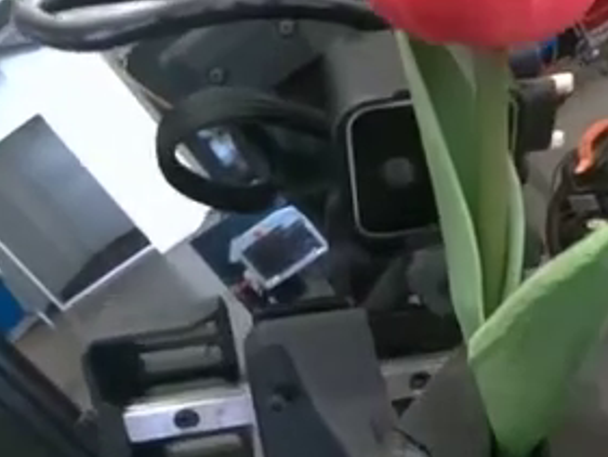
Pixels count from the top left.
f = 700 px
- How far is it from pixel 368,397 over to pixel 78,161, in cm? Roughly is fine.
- It comes to 471 cm.
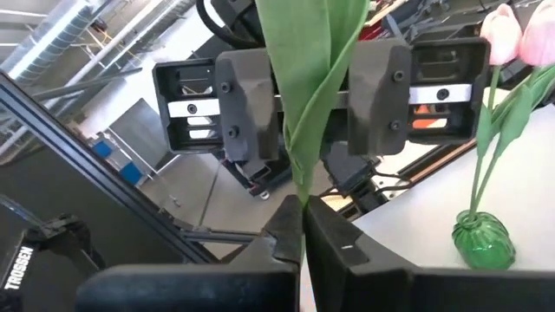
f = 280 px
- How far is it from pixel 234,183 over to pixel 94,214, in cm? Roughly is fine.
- It comes to 169 cm.
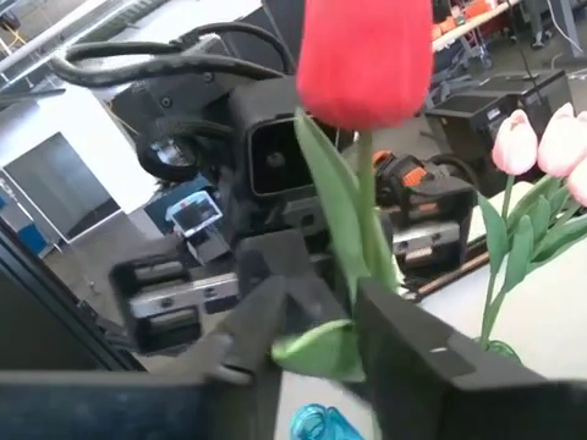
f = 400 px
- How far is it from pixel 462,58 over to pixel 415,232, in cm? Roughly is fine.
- It comes to 389 cm.
